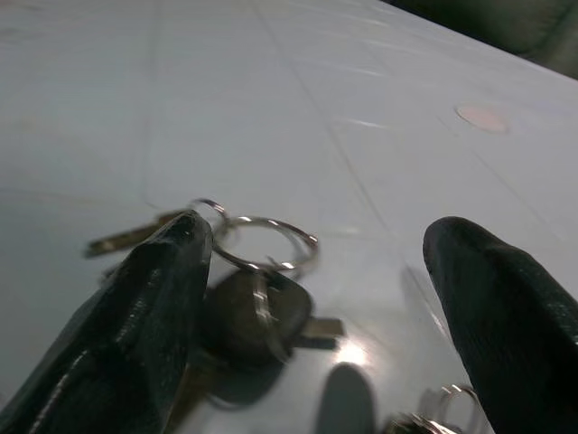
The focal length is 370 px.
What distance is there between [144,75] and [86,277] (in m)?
0.152

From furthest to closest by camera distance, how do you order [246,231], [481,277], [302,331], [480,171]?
[480,171] → [246,231] → [302,331] → [481,277]

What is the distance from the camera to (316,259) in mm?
137

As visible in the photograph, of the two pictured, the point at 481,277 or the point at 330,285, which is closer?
the point at 481,277

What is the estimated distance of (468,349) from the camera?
8.5 centimetres

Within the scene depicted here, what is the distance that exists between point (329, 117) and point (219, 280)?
149 mm

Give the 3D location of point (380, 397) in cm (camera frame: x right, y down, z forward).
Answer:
(2.7, 5.3, 10.4)

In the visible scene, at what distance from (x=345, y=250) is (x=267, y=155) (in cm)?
6.8

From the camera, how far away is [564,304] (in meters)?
0.061

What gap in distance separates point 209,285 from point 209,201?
0.041 meters

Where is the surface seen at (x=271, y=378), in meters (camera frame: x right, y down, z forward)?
(-0.004, 0.046, 0.102)

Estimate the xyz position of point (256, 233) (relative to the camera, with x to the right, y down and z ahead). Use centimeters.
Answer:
(-1.2, 0.8, 13.9)

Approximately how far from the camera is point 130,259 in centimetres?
7.1

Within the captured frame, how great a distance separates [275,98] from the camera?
0.239 metres

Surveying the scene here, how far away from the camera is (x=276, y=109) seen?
22.5 centimetres

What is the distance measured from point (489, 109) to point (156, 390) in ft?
1.145

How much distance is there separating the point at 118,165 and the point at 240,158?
54mm

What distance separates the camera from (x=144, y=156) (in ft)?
0.530

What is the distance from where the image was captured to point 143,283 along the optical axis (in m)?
0.066

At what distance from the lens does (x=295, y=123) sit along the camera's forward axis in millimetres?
217

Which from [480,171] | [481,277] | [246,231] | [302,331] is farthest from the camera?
[480,171]

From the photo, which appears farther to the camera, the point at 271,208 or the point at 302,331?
the point at 271,208
